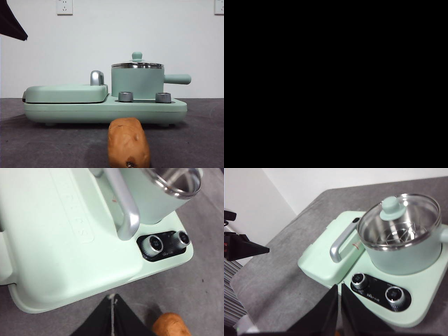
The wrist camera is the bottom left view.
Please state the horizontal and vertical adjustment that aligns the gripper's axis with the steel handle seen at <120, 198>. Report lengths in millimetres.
To point right at the steel handle seen at <120, 198>, I need to shift 9 millimetres to the right and 45 millimetres up.
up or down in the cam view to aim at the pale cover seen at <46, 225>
In image space, the end effector points at the pale cover seen at <46, 225> after moving up.
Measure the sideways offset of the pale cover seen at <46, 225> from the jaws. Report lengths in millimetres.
The left/right displacement of the pale cover seen at <46, 225> relative to the tool tip is 76 millimetres to the left.
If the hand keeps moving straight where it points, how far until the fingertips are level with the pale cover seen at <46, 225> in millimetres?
Depth-wise, along the approach, the pale cover seen at <46, 225> lies in front of the fingers by 122 millimetres.
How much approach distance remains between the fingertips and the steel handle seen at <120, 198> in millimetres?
The axial distance from the jaws to the steel handle seen at <120, 198> is 166 millimetres.
